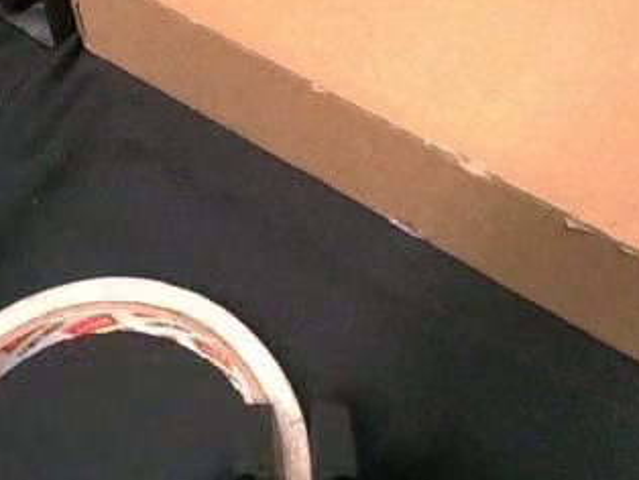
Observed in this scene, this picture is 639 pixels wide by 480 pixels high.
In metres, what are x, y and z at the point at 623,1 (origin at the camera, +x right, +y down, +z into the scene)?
(0.101, -0.080, 0.269)

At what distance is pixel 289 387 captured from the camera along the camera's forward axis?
0.614 feet

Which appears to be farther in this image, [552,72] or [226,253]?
[552,72]

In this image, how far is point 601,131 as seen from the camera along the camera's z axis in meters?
0.24

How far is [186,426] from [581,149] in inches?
5.34

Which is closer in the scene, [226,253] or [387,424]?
[387,424]

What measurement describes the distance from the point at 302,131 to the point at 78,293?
2.79 inches

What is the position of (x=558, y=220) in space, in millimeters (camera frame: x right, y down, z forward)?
(52, -4, 180)

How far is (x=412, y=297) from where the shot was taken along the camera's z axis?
0.21 m

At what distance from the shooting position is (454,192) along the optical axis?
193 mm

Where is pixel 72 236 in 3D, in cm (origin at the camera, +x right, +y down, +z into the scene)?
(-6.6, -0.1, 20.9)

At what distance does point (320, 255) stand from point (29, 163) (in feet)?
0.28

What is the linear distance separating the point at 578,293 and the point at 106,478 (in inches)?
4.60

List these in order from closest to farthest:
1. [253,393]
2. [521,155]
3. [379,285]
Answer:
1. [253,393]
2. [379,285]
3. [521,155]

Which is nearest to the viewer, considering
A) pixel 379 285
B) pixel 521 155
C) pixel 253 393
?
pixel 253 393

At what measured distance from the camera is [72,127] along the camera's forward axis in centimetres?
22.9

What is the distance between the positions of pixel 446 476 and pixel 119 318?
8.4cm

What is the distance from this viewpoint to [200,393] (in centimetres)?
18.9

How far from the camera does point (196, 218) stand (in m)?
0.21

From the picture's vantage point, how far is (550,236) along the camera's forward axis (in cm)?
18.6

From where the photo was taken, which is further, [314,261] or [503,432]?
[314,261]

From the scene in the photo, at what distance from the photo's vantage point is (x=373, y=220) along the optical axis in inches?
8.56

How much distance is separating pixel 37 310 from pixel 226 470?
59 mm
